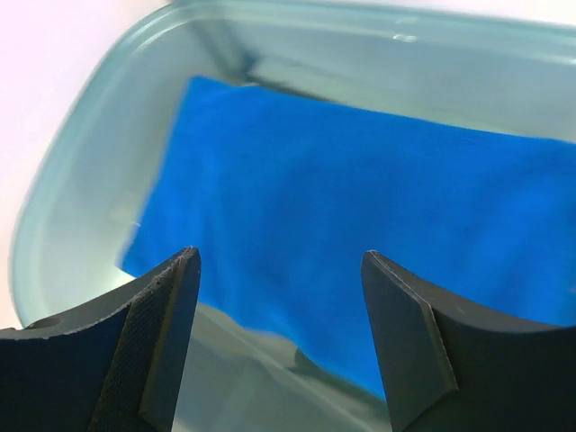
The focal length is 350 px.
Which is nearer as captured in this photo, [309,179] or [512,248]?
[512,248]

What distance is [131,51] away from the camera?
0.265 metres

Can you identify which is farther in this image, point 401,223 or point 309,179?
point 309,179

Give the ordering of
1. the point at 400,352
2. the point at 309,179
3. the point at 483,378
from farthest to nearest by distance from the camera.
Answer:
1. the point at 309,179
2. the point at 400,352
3. the point at 483,378

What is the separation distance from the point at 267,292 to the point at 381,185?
0.327 ft

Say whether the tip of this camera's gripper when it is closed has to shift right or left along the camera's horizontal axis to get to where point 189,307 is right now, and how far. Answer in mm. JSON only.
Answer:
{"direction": "left", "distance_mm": 34}

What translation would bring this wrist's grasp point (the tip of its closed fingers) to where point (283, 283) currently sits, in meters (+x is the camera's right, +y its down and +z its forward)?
(0.000, 0.024, 0.077)

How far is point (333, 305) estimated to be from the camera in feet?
0.699

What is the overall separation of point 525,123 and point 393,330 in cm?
15.7

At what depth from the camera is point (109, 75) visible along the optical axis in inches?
10.24

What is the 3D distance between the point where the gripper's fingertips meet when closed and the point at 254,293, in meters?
0.088

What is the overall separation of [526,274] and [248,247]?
0.531 ft

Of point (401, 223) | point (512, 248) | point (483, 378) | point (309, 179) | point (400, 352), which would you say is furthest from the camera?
point (309, 179)

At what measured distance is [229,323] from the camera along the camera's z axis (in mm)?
256

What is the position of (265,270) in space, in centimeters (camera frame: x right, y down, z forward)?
(-1.6, 3.4, 23.3)

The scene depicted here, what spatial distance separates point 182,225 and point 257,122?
0.322 feet

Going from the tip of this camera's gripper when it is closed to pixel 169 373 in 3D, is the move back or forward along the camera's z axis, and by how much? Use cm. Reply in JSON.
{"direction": "back", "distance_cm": 4.0}

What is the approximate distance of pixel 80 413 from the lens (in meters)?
0.066

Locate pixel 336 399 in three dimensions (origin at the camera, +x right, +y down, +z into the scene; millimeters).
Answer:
(30, 114, 222)

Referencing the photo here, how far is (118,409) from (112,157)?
23.6 centimetres

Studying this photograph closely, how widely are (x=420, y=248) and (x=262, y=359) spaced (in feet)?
0.426

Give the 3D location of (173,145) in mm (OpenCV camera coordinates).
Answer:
(-94, -59, 288)

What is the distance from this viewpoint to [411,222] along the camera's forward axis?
0.692ft

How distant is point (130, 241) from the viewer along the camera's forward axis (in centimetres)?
27.7

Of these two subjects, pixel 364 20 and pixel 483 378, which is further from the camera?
pixel 364 20

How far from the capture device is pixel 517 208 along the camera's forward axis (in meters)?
0.188

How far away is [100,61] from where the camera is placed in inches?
10.15
